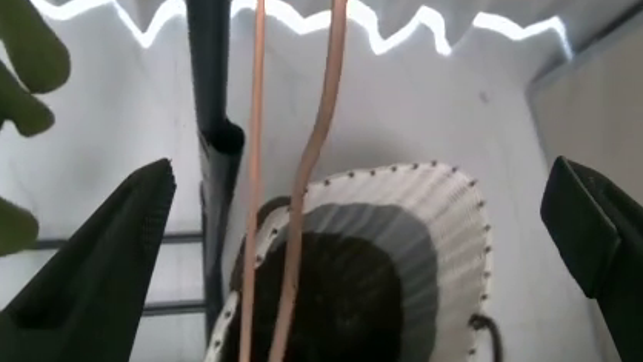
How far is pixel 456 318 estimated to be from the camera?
71.6cm

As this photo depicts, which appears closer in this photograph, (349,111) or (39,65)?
(39,65)

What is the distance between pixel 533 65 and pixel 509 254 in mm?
575

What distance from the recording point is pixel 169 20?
1.202 meters

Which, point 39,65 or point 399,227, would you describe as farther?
point 399,227

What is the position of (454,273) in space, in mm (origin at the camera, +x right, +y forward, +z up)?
(202, 750, -139)

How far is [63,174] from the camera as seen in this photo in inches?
40.80

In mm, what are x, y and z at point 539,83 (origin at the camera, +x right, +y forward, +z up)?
(597, 1360, 265)

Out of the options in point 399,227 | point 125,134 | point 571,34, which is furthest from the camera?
point 571,34

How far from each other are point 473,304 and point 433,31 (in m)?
0.921

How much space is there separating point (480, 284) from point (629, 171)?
0.642 meters

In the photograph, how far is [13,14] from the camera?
0.511 m

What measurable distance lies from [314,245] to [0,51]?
2.123 ft

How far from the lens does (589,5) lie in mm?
1297

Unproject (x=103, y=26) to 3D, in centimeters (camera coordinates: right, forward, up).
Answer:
(-50.2, 115.7, 35.6)

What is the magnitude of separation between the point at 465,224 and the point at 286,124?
582mm

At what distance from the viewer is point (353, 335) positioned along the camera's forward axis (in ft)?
3.424

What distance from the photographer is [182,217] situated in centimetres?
106.5

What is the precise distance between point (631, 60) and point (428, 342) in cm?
79.5

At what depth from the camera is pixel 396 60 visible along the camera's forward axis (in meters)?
1.347

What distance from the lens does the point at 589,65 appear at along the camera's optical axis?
3.940 feet

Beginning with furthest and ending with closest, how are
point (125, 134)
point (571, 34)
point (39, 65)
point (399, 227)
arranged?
point (571, 34)
point (125, 134)
point (399, 227)
point (39, 65)

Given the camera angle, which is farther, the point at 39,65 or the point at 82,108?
the point at 82,108
